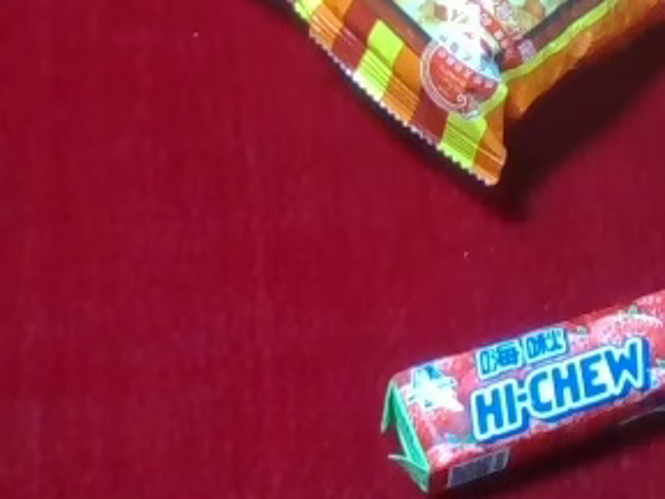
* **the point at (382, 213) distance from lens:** 0.39 m.
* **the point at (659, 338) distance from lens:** 0.35 m.
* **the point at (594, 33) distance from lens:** 0.38 m.
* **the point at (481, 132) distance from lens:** 0.37 m.
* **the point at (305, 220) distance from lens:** 0.39 m.
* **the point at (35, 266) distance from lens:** 0.38 m.
